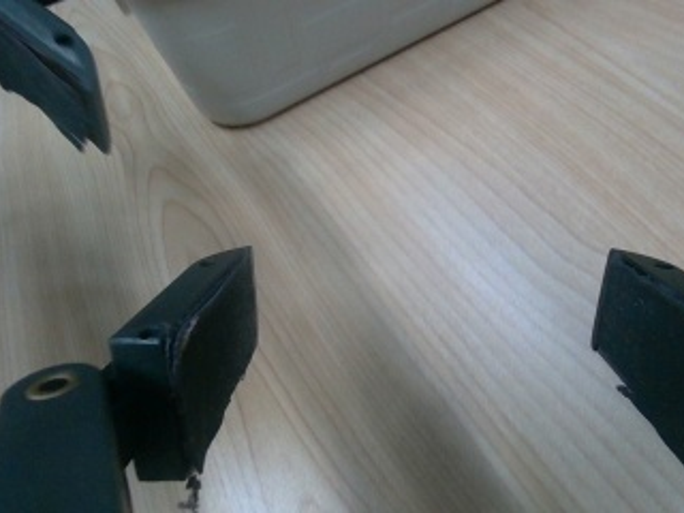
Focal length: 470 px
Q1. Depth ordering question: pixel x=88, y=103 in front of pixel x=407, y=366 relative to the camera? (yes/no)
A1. Yes.

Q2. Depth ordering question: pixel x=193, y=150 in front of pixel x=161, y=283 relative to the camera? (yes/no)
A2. No.

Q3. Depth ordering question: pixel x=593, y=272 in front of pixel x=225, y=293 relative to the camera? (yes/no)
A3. No.

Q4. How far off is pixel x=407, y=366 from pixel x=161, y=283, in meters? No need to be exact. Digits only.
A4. 0.11

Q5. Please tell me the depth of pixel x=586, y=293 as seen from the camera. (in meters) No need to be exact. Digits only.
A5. 0.15

